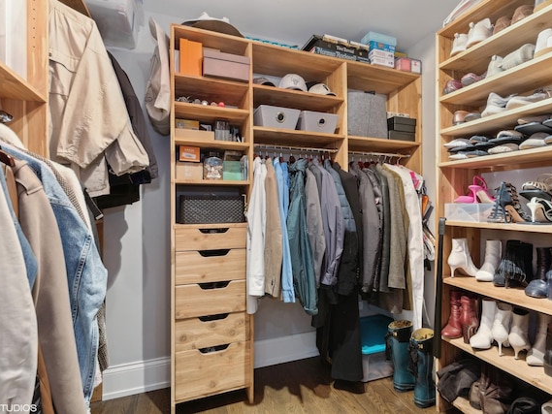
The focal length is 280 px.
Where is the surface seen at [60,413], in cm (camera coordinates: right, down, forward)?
(-45, 43, 58)

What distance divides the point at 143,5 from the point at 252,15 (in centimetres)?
69

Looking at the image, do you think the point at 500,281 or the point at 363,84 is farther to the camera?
the point at 363,84

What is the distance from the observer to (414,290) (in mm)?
1761

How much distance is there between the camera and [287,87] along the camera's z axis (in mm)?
1809

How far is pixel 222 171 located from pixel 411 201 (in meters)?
1.21

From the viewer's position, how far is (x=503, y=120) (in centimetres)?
141

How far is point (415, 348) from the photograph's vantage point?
170 cm

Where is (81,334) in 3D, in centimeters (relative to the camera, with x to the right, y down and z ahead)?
(-47, 31, 67)

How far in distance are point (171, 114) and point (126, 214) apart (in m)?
0.73

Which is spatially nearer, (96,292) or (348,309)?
(96,292)

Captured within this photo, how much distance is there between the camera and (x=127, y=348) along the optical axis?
179 cm

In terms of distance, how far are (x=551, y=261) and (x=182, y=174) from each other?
186 centimetres

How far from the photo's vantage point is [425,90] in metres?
2.08

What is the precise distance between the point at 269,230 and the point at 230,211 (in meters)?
0.26

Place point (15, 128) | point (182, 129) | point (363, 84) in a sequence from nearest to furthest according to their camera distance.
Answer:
point (15, 128) < point (182, 129) < point (363, 84)

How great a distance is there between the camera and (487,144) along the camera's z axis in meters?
1.46

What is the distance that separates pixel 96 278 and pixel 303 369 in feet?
5.91

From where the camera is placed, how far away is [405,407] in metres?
1.67

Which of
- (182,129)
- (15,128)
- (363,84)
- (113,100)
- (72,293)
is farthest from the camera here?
(363,84)

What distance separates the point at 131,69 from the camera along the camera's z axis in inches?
70.5

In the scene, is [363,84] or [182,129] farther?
[363,84]

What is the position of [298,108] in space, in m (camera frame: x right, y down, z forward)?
(0.16, -0.72, 2.06)
